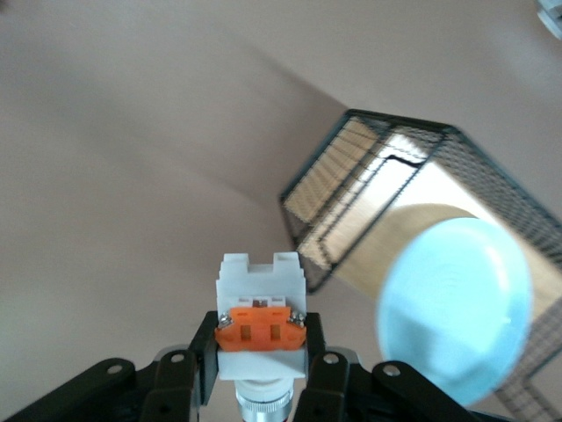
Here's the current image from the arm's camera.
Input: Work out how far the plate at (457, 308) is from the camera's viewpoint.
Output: 14.4 inches.
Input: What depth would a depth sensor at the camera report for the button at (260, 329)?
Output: 5.4 inches.
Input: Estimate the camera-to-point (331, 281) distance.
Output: 21.2 inches.
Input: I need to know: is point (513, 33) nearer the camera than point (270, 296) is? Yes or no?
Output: No.
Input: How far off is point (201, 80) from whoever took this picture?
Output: 16.8 inches.
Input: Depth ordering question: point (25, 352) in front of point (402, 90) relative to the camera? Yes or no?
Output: No.
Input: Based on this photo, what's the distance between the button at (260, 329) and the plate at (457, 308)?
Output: 12.1 inches.
